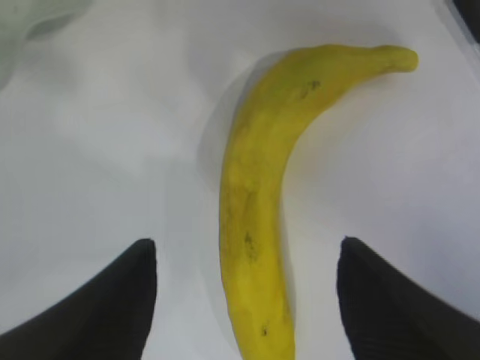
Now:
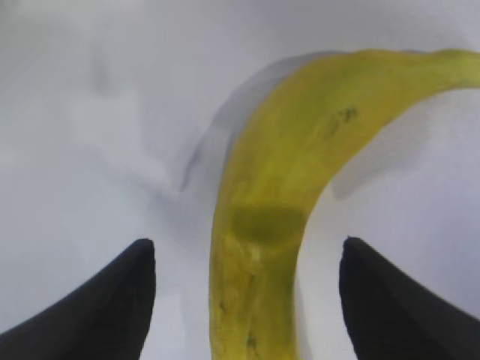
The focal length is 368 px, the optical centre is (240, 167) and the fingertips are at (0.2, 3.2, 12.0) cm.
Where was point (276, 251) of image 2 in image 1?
[266, 175]
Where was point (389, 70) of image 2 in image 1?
[342, 57]
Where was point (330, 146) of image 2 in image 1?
[302, 105]
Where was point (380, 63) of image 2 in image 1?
[336, 53]
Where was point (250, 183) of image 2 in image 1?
[249, 128]
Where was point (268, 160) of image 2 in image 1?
[261, 113]
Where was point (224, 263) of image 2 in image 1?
[230, 179]
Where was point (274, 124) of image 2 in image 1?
[265, 91]
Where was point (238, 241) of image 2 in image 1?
[240, 166]
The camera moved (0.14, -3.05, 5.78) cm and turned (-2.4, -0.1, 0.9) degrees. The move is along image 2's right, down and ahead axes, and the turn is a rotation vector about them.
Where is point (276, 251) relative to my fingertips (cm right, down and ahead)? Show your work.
Match in image 1: (266, 175)
Lens distortion: small
With the camera's turn undone = (266, 175) rotated by (2.4, 0.1, -0.9) degrees = (267, 159)
Disparity in y = 159 - 251 = -92 px
Pixels from centre = 159 - 167 = -8 px
Depth = (focal length * move down - pixels from centre * move ahead) / disparity = (368 * (-3.05) - (-8) * 5.78) / (-92) = (-1122.4 - (-46.24)) / (-92) = -1076.16 / (-92) = 11.7 cm
Right of the camera = (x - centre x) * depth / focal length = (276 - 240) * 11.7 / 368 = 1.1 cm
Down from the camera = (y - centre y) * depth / focal length = (251 - 167) * 11.7 / 368 = 2.7 cm
From the fingertips = (right, down, depth) - fingertips = (1.1, 2.7, 11.7) - (0.2, 3.2, 12.0) = (0.9, -0.5, -0.3) cm
Between the fingers? yes
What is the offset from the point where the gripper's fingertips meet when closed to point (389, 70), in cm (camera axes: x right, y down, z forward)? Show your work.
Match in image 1: (342, 57)
Lens distortion: small
With the camera's turn undone = (342, 57) rotated by (2.4, 0.1, -0.9) degrees = (342, 38)
Disparity in x = 342 - 389 = -47 px
Pixels from centre = 342 - 240 = 102 px
Depth = (focal length * move right - pixels from centre * move ahead) / disparity = (368 * 0.14 - 102 * 5.78) / (-47) = (51.52 - 589.56) / (-47) = -538.04 / (-47) = 11.4 cm
Right of the camera = (x - centre x) * depth / focal length = (389 - 240) * 11.4 / 368 = 4.6 cm
Down from the camera = (y - centre y) * depth / focal length = (70 - 167) * 11.4 / 368 = -3.0 cm
From the fingertips = (right, down, depth) - fingertips = (4.6, -3.0, 11.4) - (0.2, 3.2, 12.0) = (4.4, -6.2, -0.6) cm
Between the fingers? no
